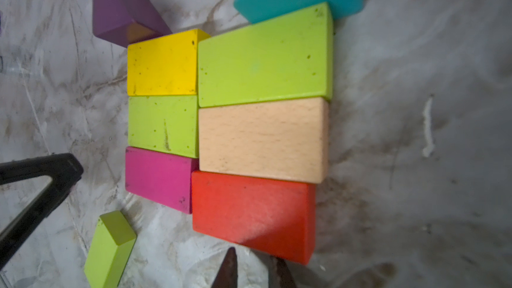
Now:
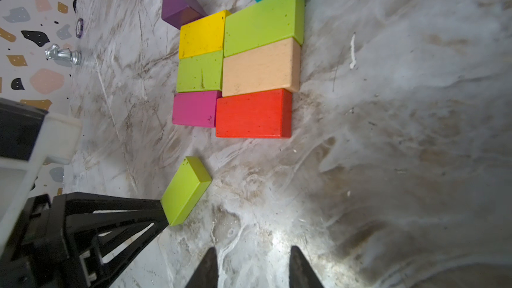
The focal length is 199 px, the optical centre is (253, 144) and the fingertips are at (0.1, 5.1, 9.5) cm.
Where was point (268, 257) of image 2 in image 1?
out of view
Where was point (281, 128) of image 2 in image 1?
[305, 248]
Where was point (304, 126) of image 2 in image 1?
[337, 233]
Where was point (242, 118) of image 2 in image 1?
[235, 215]
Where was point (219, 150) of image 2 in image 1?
[200, 235]
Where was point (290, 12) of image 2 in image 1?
[316, 52]
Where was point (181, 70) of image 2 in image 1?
[133, 113]
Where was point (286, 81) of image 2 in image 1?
[313, 173]
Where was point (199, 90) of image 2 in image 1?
[163, 152]
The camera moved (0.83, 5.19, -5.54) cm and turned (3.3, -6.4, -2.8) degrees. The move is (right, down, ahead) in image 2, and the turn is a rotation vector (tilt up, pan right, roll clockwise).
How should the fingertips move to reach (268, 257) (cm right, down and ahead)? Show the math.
Same point in image 1: out of view, so can't triangulate
Depth ~ 14.3 cm
Right of the camera ~ 1.1 cm
Down from the camera ~ 7.6 cm
From the fingertips = (right, down, depth) - fingertips = (1.1, 7.6, 14.3) - (0.1, 5.1, 9.5) = (1.0, 2.5, 4.8) cm
Would the fingertips close on that exact spot? no
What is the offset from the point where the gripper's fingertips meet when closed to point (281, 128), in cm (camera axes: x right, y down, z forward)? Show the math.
Same point in image 1: (305, 248)
Lens distortion: small
Without the rotation = (305, 248) rotated by (-3.3, 6.4, 2.8) degrees = (326, 270)
Disparity in y = 270 - 128 = 142 px
Pixels from centre = 270 - 144 = 126 px
Depth = (focal length * move down - pixels from centre * move ahead) / disparity = (199 * 5.19 - 126 * (-5.54)) / 142 = (1032.81 - (-698.04)) / 142 = 1730.85 / 142 = 12.2 cm
Right of the camera = (x - centre x) * depth / focal length = (281 - 253) * 12.2 / 199 = 1.7 cm
Down from the camera = (y - centre y) * depth / focal length = (128 - 144) * 12.2 / 199 = -1.0 cm
From the fingertips = (right, down, depth) - fingertips = (1.7, -1.0, 12.2) - (0.1, 5.1, 9.5) = (1.6, -6.1, 2.7) cm
Would the fingertips close on that exact spot? no
